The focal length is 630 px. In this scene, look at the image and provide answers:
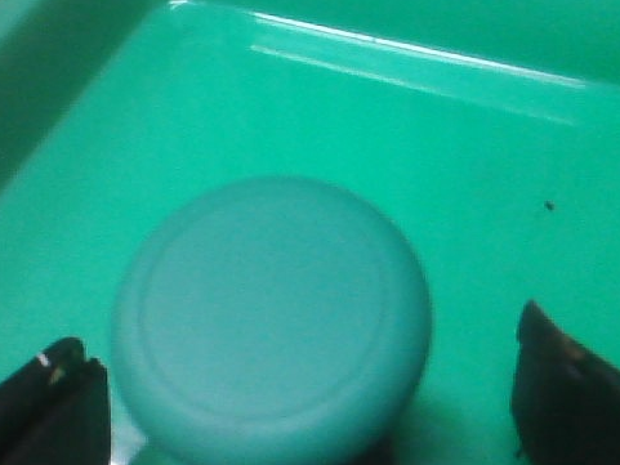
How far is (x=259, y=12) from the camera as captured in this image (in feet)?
0.69

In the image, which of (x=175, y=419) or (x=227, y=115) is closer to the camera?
(x=175, y=419)

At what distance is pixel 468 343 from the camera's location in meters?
0.15

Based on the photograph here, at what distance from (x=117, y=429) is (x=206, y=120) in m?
0.09

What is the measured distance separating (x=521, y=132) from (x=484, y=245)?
0.131ft

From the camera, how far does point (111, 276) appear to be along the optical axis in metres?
0.16

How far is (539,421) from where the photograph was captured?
0.354 ft

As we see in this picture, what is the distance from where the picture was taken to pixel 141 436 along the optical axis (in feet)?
0.46

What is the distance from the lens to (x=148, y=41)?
21.2 cm

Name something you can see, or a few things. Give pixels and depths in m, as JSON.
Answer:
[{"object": "green cap", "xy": [270, 323], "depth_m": 0.072}]

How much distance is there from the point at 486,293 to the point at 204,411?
0.10m

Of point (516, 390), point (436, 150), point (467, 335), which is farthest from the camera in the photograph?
point (436, 150)

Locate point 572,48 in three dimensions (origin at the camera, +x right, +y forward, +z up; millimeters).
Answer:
(74, 180, 52)

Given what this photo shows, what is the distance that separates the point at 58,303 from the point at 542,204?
126 mm

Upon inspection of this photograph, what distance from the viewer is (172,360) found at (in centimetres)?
7.1

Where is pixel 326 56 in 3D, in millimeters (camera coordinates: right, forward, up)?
(5, 201, 57)

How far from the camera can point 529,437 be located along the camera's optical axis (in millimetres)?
113

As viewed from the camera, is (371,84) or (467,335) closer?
(467,335)
